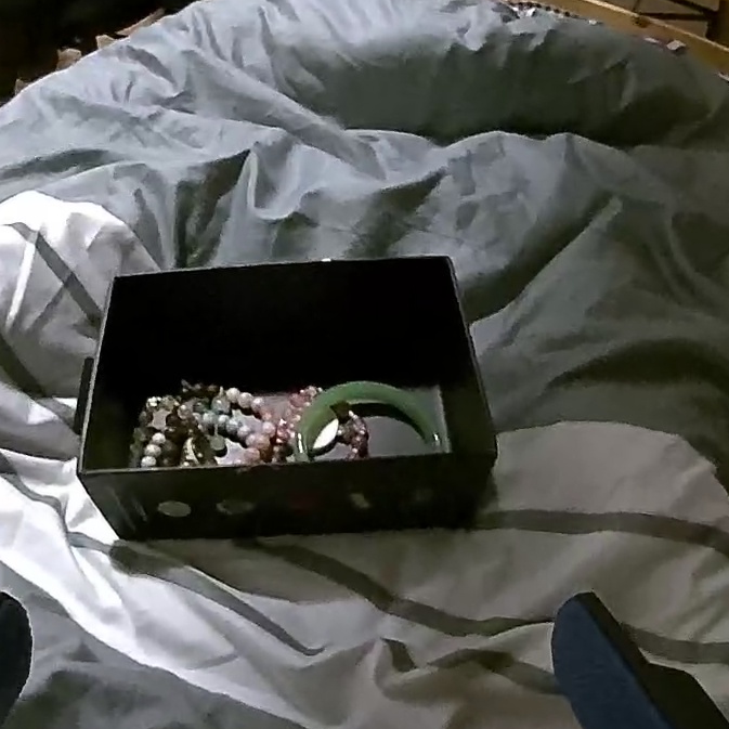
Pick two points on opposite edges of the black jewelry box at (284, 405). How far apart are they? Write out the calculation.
Physical size ≈ 13.2 cm
Opposite edges: (279, 263), (290, 533)
Size in pixels = √((290 − 279)² + (533 − 263)²) = 270 px
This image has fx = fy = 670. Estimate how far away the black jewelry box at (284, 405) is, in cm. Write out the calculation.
Distance = focal length × physical size ÷ size in pixels = 670 × 13.2 ÷ 270 = 32.8 cm
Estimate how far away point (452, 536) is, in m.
0.303
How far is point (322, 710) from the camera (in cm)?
25.0
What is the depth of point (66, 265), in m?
0.333
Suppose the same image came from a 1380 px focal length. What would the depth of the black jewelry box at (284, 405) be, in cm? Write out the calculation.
Distance = focal length × physical size ÷ size in pixels = 1380 × 13.2 ÷ 270 = 67.5 cm
